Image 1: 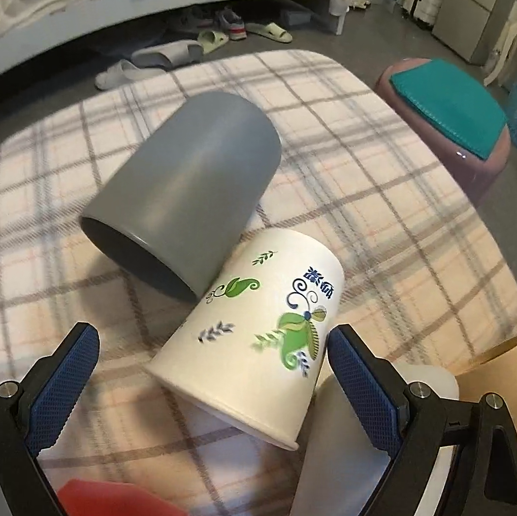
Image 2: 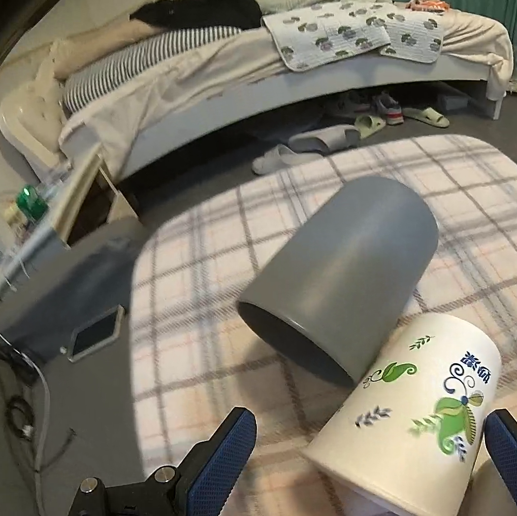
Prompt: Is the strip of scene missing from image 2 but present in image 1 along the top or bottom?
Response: bottom

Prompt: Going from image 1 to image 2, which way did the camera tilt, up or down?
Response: up

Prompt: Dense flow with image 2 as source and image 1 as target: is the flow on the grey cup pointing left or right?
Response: left

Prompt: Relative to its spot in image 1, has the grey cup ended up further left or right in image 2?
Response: right

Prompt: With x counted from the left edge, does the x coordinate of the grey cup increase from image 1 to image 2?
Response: yes

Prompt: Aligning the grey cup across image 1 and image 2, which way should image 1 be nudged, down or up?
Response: down

